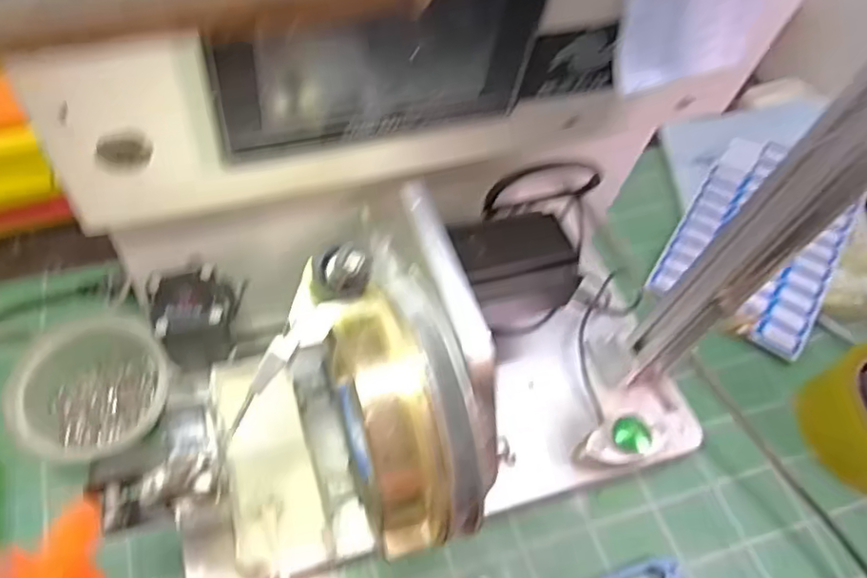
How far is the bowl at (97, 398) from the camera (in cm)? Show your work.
Endpoints: (5, 388), (170, 388)
Actual size ≈ 11.0 cm
Apparent size = 170 - 5 = 165 px
Focal length ≈ 620 px
Depth = focal length × actual size / apparent size = 620 × 11.0 / 165 = 41.3 cm
